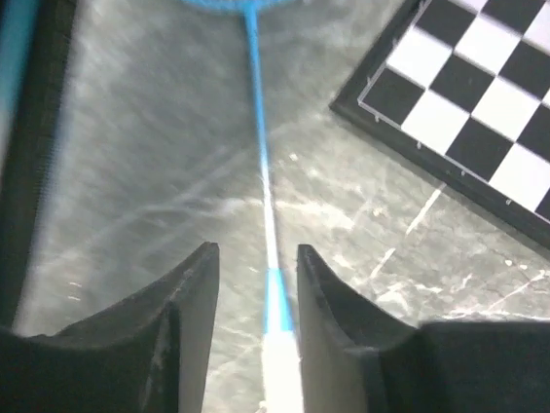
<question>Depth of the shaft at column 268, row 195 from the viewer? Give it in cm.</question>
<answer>32.3</answer>
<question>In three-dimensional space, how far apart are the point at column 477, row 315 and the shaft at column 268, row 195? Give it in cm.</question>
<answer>17.4</answer>
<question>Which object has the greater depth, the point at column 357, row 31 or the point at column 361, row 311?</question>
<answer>point at column 357, row 31</answer>
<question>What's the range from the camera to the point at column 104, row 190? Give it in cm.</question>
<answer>33.3</answer>
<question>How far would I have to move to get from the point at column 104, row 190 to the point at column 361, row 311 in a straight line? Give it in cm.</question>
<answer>29.1</answer>
